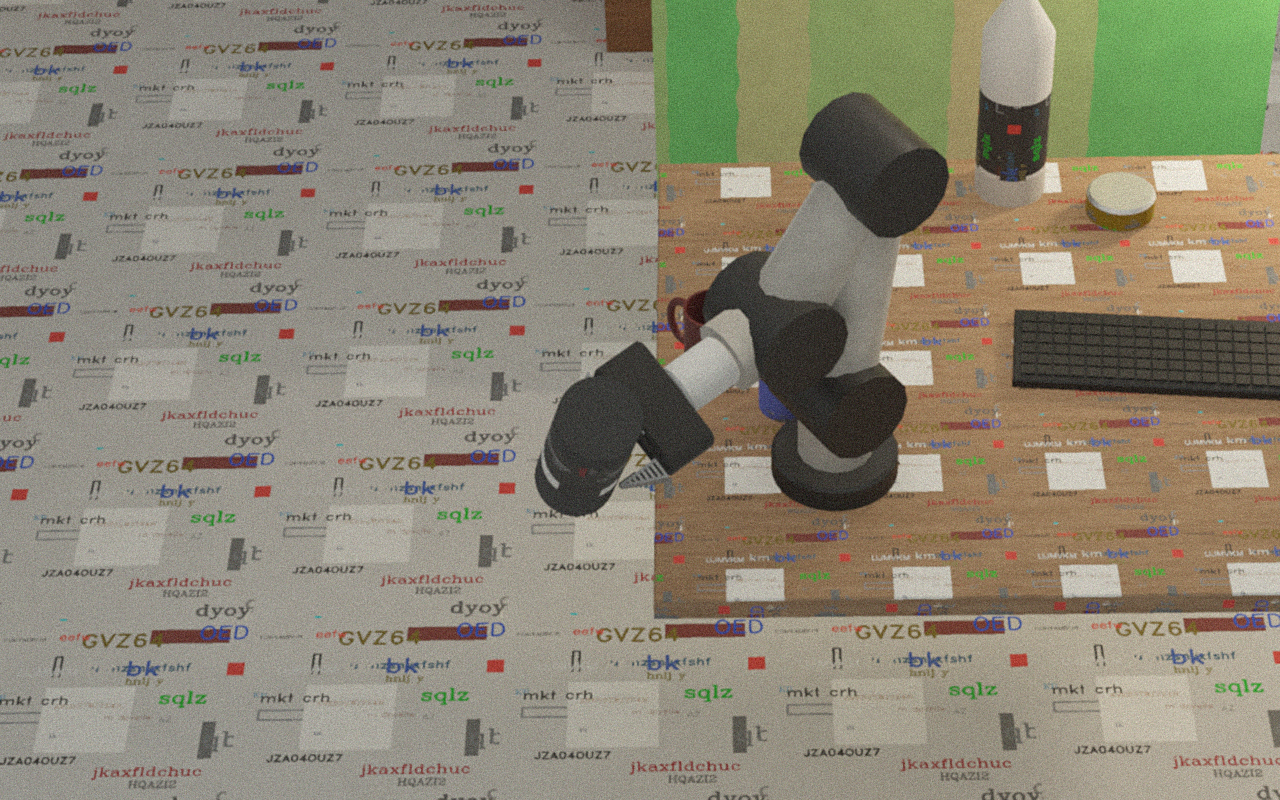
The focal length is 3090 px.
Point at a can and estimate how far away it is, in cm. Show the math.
Position in the image: (1120, 202)
Opposite edges: (1086, 199), (1154, 205)
Span in pixels = √((1154 - 1086)² + (205 - 199)²) = 68 px
Real span ≈ 8.3 cm
Distance from the camera = focal length · real span / span in pixels = 3090 · 8.3 / 68 = 377.2 cm
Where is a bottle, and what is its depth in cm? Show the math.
Position in the image: (588, 445)
Opposite edges: (549, 430), (626, 463)
Span in pixels = √((626 - 549)² + (463 - 430)²) = 84 px
Real span ≈ 8.5 cm
Distance from the camera = focal length · real span / span in pixels = 3090 · 8.5 / 84 = 312.7 cm
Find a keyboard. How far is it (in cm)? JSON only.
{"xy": [1146, 354], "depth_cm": 360.7}
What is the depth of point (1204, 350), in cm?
361.1
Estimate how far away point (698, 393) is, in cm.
326.8
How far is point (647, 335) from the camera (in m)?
4.690
